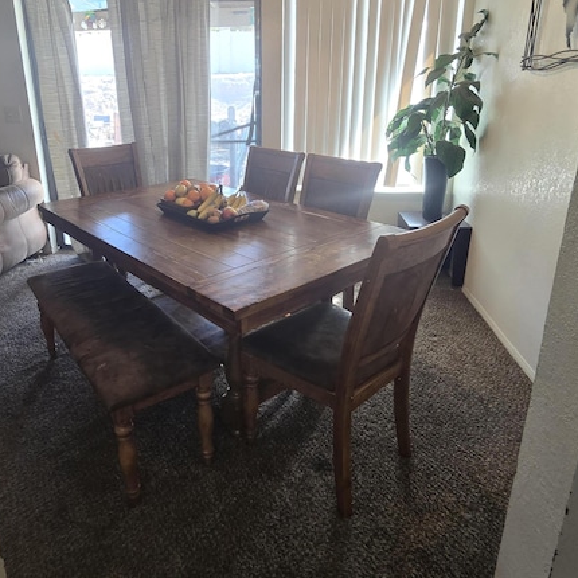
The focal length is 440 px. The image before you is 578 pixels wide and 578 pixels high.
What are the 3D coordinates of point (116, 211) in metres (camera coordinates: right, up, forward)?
(-0.86, 0.39, 2.08)

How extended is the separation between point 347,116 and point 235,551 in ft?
9.68

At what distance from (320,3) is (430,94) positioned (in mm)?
1057

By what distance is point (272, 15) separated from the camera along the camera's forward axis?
9.79 ft

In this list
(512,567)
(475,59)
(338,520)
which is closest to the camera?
(512,567)

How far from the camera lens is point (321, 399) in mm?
1432

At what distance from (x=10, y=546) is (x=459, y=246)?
277 centimetres

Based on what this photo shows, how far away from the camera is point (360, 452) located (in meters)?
1.75

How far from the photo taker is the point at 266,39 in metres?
3.05

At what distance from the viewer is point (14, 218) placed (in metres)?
2.98

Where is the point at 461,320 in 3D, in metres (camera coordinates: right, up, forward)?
(1.00, -0.16, 2.72)

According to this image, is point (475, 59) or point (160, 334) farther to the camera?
point (475, 59)

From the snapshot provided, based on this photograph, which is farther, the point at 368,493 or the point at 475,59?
the point at 475,59

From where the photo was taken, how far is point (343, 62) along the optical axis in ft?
10.4

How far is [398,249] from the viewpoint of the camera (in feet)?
3.72

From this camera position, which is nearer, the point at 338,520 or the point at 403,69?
the point at 338,520

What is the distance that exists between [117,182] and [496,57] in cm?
238

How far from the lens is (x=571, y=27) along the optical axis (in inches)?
67.9

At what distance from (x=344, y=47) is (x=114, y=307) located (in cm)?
257

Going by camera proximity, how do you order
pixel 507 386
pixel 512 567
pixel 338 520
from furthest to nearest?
1. pixel 507 386
2. pixel 338 520
3. pixel 512 567

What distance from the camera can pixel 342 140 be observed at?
3.43 meters

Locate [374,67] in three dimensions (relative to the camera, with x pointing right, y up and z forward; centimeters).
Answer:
(64, 166, 318)

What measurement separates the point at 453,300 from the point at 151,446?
206cm
